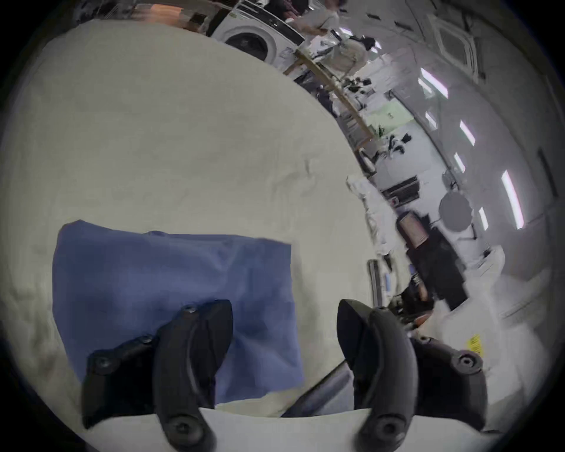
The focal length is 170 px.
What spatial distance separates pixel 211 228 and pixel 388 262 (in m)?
0.669

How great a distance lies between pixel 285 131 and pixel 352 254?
1.160 ft

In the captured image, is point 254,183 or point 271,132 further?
point 271,132

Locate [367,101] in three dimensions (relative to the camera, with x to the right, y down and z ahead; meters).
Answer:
(3.204, -4.768, 4.672)

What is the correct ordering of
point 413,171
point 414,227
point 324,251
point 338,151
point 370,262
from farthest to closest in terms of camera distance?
point 413,171 → point 338,151 → point 370,262 → point 324,251 → point 414,227

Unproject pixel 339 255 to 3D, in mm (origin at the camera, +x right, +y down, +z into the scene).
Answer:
(125, 63, 351)

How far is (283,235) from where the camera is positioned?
253 millimetres

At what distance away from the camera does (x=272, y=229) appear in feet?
0.792

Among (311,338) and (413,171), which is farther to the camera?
(413,171)

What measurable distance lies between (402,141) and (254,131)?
4.213 m

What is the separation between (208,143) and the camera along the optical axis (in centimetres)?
20.6

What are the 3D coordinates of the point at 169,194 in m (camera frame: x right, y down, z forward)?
(-0.121, -0.034, 0.152)

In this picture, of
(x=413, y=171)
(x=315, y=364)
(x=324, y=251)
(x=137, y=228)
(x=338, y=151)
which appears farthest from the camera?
(x=413, y=171)

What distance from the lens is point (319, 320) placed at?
0.244 m

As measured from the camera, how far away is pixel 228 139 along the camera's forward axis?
9.25 inches

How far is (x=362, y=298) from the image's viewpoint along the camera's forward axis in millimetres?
372

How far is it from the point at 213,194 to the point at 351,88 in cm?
460.8

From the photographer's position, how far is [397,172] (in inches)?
148.15

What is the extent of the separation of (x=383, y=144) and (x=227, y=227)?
4296mm

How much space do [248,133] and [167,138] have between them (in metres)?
0.151

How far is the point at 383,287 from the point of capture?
0.485 m

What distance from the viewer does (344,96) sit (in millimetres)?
1236

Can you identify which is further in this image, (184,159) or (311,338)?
(311,338)
